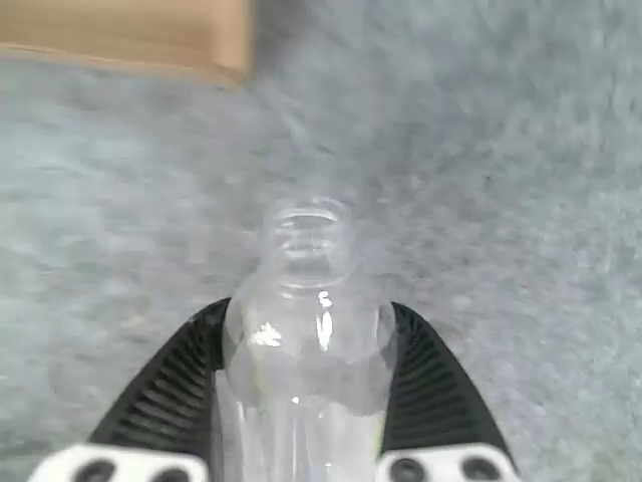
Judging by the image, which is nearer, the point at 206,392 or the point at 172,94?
the point at 206,392

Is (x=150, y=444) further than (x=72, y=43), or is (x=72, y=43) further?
(x=72, y=43)

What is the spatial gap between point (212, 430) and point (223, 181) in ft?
0.427

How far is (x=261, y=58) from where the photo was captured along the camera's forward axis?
190 mm

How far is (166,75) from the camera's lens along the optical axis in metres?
0.187

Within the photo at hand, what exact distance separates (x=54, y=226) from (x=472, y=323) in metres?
0.201

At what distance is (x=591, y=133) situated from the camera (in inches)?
8.31

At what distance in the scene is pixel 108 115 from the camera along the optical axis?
0.189 m

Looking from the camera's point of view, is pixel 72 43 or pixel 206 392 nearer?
pixel 206 392

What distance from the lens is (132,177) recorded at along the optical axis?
7.71 inches

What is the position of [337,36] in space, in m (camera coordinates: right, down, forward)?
(0.003, -0.086, 0.191)

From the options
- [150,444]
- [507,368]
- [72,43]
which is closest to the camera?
[150,444]

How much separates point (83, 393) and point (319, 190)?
0.486 ft

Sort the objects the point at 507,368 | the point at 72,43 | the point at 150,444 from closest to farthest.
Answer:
1. the point at 150,444
2. the point at 72,43
3. the point at 507,368

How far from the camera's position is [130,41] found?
186mm

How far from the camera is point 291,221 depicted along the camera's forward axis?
0.657 feet

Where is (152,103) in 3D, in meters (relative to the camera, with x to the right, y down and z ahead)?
(-0.074, -0.057, 0.189)

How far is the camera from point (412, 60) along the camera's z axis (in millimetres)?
196

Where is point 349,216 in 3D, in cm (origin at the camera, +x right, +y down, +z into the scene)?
(0.9, -1.2, 20.7)

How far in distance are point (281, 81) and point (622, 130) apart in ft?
0.524

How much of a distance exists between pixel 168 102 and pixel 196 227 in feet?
0.177

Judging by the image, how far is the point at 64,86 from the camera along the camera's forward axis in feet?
0.606
